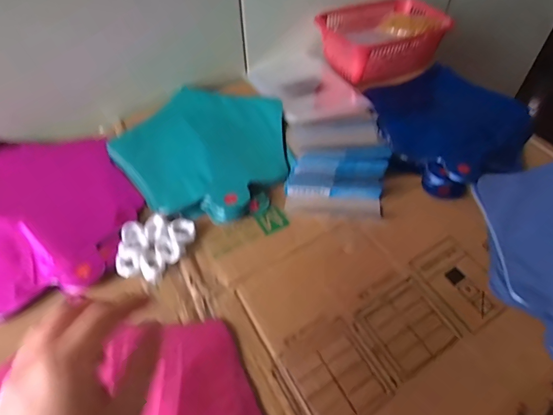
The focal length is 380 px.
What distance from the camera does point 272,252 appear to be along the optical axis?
1.379 feet

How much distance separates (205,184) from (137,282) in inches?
5.38

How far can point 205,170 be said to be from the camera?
1.577 feet

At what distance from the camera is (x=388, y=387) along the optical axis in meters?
0.34

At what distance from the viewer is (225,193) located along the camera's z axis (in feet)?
1.49

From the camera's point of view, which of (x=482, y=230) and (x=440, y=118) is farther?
(x=440, y=118)

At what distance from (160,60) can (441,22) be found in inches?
19.79

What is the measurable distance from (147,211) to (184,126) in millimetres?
145

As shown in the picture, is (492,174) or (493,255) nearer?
(493,255)

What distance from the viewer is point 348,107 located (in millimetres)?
645

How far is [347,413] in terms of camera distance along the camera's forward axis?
12.84 inches

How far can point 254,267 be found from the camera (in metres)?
0.41

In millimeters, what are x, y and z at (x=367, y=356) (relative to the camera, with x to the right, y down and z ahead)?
(84, 138, 352)

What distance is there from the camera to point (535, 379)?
343 millimetres

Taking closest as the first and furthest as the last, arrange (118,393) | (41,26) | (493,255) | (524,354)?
(118,393)
(524,354)
(493,255)
(41,26)

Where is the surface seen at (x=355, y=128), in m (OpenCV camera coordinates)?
(0.115, -0.114, 0.538)

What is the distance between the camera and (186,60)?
2.188 ft

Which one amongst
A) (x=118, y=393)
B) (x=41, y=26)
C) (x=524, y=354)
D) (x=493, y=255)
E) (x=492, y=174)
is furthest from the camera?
(x=41, y=26)

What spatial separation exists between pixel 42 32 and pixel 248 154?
16.56 inches

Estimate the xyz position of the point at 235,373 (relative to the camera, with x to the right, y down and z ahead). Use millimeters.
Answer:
(-35, 145, 339)

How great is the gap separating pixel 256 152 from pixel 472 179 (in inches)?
11.77

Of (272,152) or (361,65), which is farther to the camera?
(361,65)

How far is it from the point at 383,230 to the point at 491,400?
19.1 centimetres
